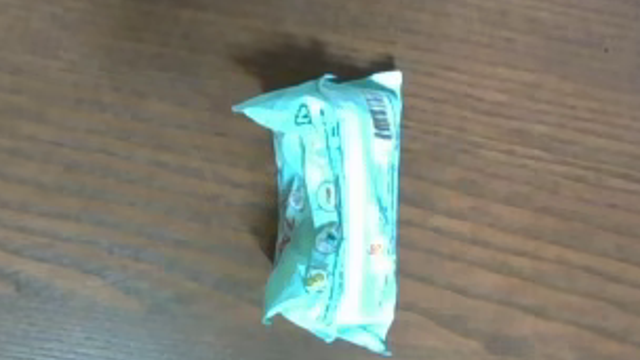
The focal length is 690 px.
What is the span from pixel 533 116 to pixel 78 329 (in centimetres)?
23.9

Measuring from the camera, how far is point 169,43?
0.315 meters

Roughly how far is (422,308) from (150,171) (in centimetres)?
14.3

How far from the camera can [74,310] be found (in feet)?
0.980

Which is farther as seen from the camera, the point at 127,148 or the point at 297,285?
the point at 127,148

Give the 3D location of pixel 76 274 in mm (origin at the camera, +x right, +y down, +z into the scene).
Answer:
(-111, 44, 300)

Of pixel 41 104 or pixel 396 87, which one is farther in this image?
pixel 396 87

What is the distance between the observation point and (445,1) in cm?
34.6

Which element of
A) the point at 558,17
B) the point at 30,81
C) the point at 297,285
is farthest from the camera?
the point at 558,17

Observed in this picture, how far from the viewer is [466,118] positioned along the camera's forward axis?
1.133 feet

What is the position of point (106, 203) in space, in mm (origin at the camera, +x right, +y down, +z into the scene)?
(-98, 11, 304)

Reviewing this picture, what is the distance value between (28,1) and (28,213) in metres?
0.100

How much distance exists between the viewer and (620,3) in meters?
0.366

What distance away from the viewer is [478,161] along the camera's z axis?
1.133ft

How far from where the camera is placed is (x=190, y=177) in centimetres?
31.4

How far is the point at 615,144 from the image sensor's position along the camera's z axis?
0.361 metres

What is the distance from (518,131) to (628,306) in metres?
0.099

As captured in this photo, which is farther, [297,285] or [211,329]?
[211,329]

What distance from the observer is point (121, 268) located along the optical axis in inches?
11.98

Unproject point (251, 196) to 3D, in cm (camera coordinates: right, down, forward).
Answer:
(-3.3, 0.8, 32.0)

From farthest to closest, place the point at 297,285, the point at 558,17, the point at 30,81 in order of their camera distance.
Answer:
the point at 558,17, the point at 30,81, the point at 297,285

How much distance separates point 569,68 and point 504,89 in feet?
0.115

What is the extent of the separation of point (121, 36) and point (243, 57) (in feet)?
0.191
